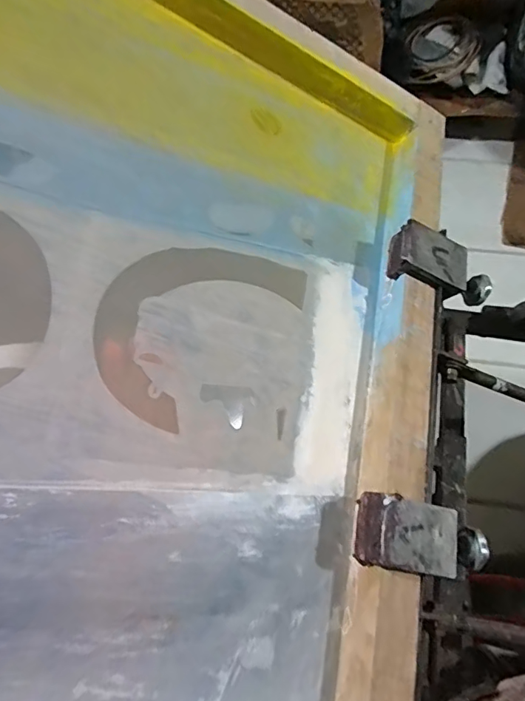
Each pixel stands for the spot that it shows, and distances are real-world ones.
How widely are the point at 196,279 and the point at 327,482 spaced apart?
207 millimetres

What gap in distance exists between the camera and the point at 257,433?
14.95 inches

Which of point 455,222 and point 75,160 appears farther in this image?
point 455,222

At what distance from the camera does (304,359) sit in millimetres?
413

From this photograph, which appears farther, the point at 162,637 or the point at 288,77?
the point at 288,77

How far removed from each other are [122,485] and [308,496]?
0.496 ft

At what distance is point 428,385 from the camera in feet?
1.385

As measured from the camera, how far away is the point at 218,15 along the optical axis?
0.462 meters

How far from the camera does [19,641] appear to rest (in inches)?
10.96

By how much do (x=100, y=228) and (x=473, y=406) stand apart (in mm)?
1191

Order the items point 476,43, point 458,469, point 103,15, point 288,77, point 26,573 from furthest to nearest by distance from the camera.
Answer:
point 476,43
point 458,469
point 288,77
point 103,15
point 26,573

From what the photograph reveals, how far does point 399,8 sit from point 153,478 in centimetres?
172.7

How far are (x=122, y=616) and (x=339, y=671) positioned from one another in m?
0.172

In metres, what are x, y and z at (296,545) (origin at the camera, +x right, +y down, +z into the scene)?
(0.027, 0.155, 0.368)

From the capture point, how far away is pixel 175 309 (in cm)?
37.7

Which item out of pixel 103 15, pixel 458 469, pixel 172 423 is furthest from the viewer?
pixel 458 469

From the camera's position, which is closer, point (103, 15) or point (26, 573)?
point (26, 573)

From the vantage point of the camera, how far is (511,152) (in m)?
1.683

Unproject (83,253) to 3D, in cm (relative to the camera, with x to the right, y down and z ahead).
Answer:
(-13.9, -7.6, 35.6)

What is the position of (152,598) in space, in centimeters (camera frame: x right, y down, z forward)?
(-7.4, 16.8, 31.4)

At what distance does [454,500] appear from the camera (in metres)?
0.545

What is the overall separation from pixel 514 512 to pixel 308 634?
0.885 meters

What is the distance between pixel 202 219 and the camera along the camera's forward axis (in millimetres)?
415
